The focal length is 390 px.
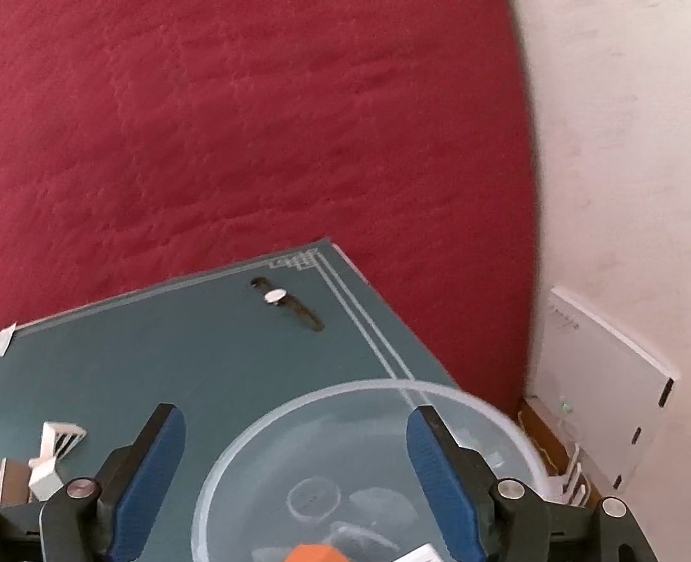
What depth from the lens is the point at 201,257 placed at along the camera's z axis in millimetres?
650

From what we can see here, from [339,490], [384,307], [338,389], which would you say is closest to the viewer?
[339,490]

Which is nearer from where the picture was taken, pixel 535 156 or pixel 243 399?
pixel 243 399

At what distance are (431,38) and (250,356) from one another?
63.6 cm

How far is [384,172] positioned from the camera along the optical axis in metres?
0.69

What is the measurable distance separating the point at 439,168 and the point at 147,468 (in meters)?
0.72

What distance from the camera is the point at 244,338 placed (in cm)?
44.4

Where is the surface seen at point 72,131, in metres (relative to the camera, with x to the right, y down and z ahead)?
(-0.448, -0.265, 0.504)

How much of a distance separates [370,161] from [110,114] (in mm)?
459

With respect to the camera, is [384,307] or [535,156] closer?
[384,307]

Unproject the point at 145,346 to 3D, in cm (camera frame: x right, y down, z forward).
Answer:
(-25.8, 8.3, 45.3)

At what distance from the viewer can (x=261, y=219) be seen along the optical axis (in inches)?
25.91

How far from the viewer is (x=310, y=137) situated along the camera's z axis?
0.63 metres

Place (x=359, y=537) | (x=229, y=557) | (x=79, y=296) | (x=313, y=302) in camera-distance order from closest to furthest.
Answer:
(x=229, y=557), (x=359, y=537), (x=313, y=302), (x=79, y=296)

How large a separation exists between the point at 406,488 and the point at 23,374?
542mm

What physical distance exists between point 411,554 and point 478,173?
71.1 centimetres

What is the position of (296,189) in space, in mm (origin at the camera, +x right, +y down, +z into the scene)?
(-82, -158, 655)

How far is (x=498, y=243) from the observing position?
81.5cm

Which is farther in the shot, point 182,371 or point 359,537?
point 182,371

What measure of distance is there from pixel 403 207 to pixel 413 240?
6.8 centimetres

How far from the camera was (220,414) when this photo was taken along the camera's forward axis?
332 mm

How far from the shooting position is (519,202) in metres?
0.80

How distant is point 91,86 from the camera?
489 millimetres
